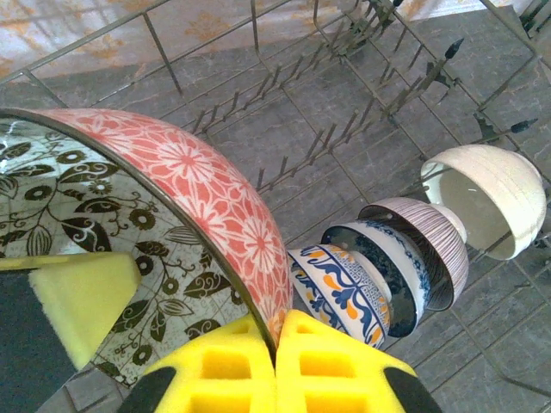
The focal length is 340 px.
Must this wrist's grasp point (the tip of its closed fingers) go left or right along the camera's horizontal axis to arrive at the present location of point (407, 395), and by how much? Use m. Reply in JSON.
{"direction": "right", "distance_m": 0.021}

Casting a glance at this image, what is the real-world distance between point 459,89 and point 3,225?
20.01 inches

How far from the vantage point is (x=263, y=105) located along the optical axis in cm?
44.7

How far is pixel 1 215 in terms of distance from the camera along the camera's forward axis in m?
0.120

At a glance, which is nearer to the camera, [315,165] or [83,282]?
[83,282]

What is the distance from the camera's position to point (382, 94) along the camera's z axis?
0.454 metres

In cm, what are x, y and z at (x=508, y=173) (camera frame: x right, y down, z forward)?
(18.7, -2.5, 27.1)

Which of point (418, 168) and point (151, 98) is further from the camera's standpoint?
point (151, 98)

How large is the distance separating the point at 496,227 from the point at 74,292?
1.108 ft

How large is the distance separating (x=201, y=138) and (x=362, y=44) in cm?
26.1

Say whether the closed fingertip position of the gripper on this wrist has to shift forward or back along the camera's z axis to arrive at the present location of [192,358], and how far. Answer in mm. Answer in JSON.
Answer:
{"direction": "back", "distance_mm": 26}

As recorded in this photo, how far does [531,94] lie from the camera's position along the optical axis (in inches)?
17.82

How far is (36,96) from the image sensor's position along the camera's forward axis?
45.7 centimetres

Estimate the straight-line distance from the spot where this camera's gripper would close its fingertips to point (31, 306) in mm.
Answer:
70

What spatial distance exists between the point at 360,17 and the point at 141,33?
285 mm

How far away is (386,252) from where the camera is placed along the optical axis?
0.265 m

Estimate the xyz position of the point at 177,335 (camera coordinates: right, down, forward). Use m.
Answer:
(-0.043, 0.057, 0.144)

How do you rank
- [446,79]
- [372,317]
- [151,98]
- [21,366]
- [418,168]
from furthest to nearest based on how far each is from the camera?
[151,98]
[418,168]
[446,79]
[372,317]
[21,366]

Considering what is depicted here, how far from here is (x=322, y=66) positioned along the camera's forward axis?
1.534ft

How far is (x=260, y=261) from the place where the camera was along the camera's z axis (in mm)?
80

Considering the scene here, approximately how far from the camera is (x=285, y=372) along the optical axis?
0.063 meters

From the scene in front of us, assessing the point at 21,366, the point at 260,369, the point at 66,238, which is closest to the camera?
the point at 260,369

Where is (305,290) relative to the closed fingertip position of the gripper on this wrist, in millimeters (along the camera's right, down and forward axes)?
(18, 27, 149)

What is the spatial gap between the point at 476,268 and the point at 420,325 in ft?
0.314

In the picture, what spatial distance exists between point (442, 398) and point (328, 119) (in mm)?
346

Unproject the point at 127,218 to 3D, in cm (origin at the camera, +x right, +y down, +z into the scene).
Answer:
(-6.5, 0.7, 14.4)

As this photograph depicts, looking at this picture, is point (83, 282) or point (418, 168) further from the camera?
point (418, 168)
